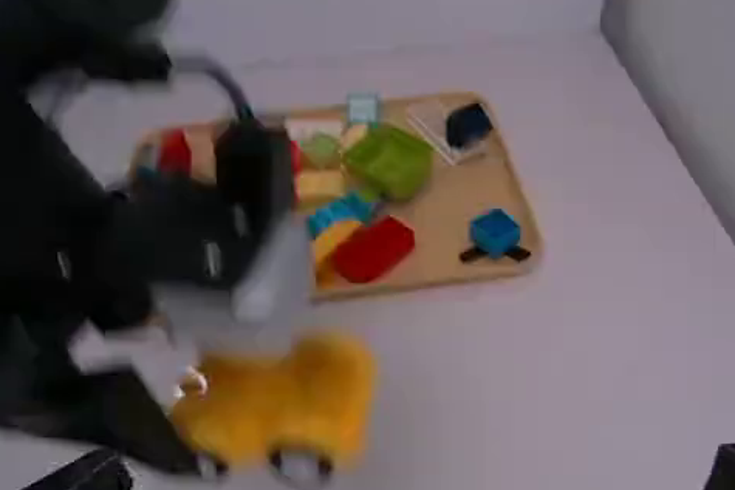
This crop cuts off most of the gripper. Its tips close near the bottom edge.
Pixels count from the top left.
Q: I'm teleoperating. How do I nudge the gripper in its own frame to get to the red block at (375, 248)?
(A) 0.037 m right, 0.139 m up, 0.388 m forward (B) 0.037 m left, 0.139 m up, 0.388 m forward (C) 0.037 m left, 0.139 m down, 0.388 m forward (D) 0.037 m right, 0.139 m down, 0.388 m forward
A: C
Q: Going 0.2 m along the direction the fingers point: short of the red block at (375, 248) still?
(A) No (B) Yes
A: B
